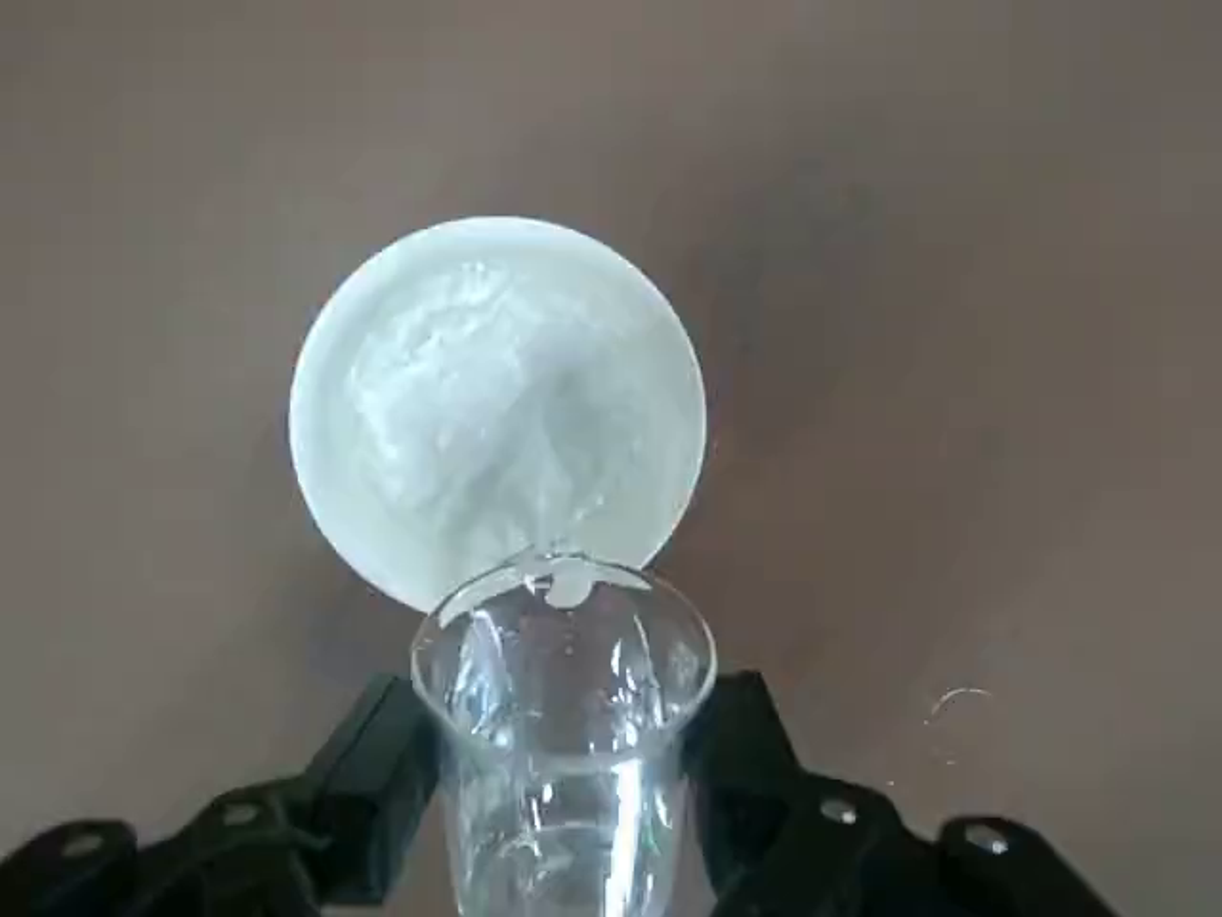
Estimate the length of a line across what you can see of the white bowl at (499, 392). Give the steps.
Actual size ≈ 11.8 cm
Edge pixels: (290, 447), (695, 362)
Apparent size = √((695 - 290)² + (447 - 362)²) = 414 px
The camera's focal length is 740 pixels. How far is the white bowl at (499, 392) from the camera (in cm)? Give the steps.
Distance from the camera = focal length · actual size / apparent size = 740 · 11.8 / 414 = 21.1 cm
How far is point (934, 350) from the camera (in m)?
0.284
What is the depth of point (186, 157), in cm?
22.4
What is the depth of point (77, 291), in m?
0.226
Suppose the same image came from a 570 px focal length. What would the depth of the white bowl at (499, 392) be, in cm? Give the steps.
Distance from the camera = focal length · actual size / apparent size = 570 · 11.8 / 414 = 16.2 cm
